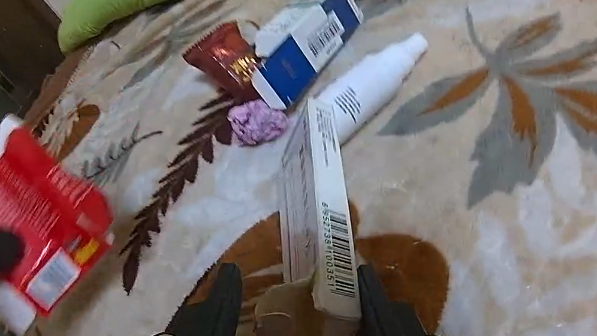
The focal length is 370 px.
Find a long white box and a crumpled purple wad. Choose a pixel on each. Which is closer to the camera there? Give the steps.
Long white box: at (320, 208), depth ≈ 12.5 cm
Crumpled purple wad: at (258, 122), depth ≈ 22.4 cm
Depths: 12.5 < 22.4
Closer: long white box
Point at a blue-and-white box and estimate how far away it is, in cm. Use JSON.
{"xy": [302, 52], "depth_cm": 23.4}
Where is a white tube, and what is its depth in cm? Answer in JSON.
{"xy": [371, 85], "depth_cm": 19.7}
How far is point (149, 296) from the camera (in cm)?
19.3
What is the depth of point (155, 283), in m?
0.197
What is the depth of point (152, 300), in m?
0.190
